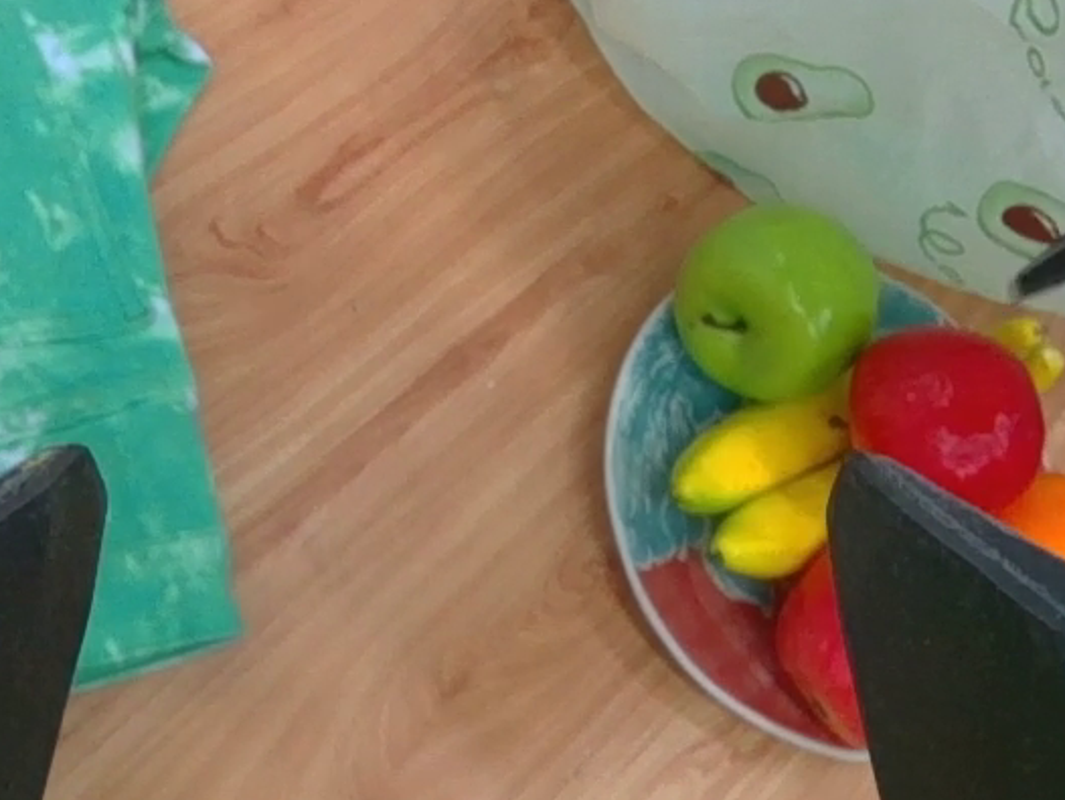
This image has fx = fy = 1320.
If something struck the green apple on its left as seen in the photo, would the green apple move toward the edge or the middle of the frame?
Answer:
the edge
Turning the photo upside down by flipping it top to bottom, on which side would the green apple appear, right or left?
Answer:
right
